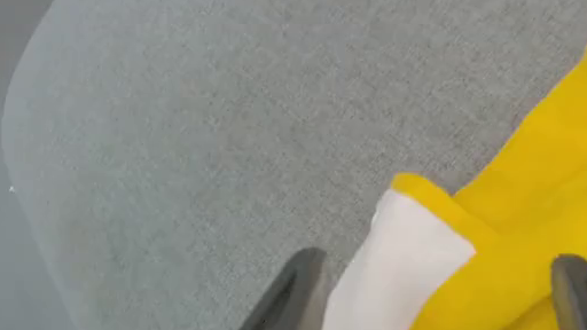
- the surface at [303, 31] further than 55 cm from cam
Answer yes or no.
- No
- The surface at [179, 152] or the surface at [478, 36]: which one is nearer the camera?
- The surface at [478, 36]
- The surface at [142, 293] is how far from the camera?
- Roughly 23.7 cm
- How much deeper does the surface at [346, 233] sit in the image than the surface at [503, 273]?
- Roughly 6.1 cm
